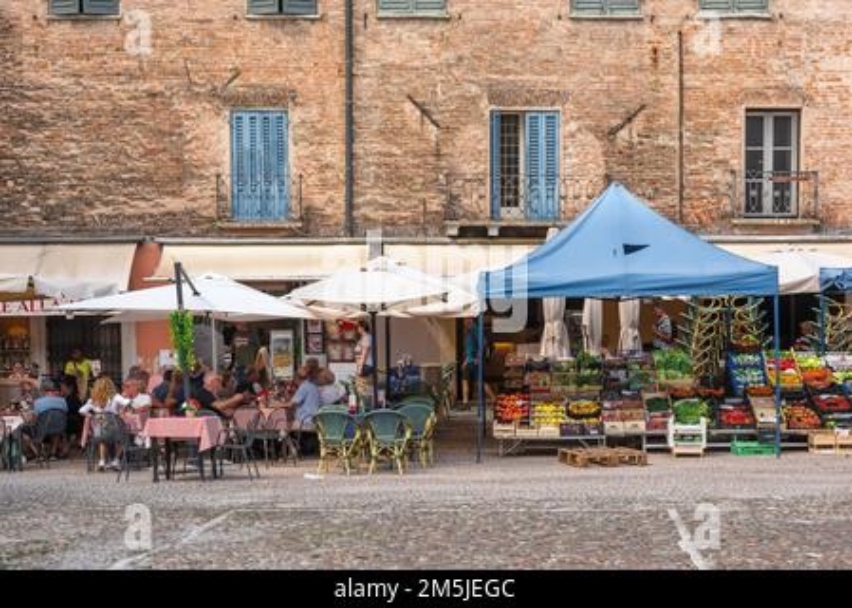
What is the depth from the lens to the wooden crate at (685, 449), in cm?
1720.3
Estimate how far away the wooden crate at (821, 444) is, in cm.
1734.4
